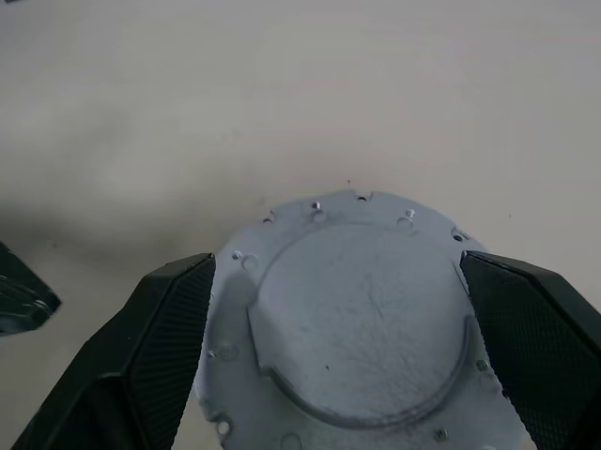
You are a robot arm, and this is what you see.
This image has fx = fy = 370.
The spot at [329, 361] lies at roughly 0.088m from the camera.
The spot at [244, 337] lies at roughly 0.093m from the camera.
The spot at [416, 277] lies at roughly 0.099m from the camera.
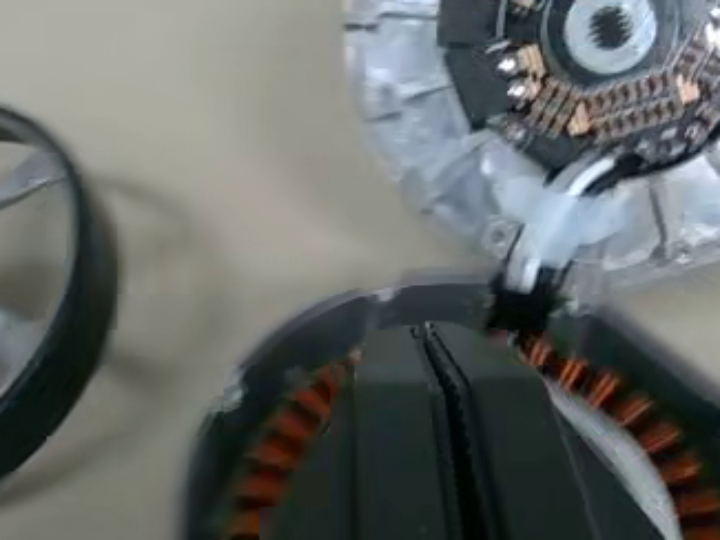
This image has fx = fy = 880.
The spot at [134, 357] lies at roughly 0.172m from the camera.
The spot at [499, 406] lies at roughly 0.074m from the camera.
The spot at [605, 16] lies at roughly 0.148m from the camera.
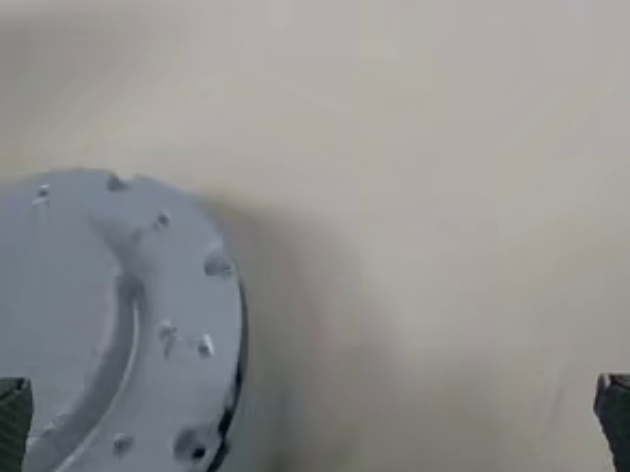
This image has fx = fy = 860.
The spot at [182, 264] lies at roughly 0.150m from the camera.
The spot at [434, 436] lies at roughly 0.150m from the camera.
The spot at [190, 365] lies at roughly 0.136m from the camera.
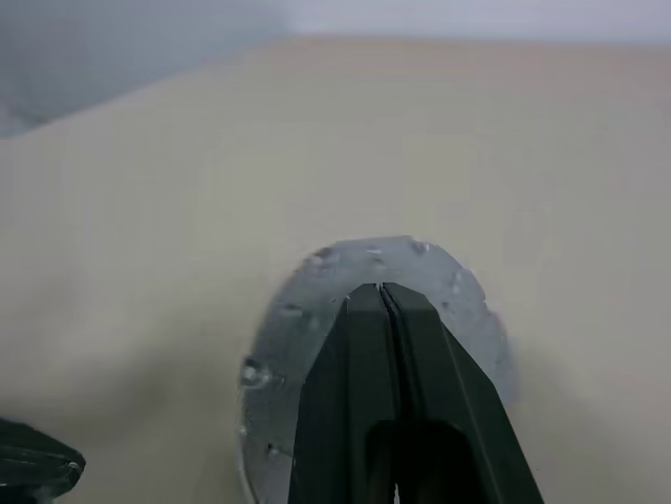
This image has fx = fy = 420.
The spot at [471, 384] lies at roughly 0.064m from the camera.
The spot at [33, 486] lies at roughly 0.115m from the camera.
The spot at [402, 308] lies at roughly 0.078m from the camera.
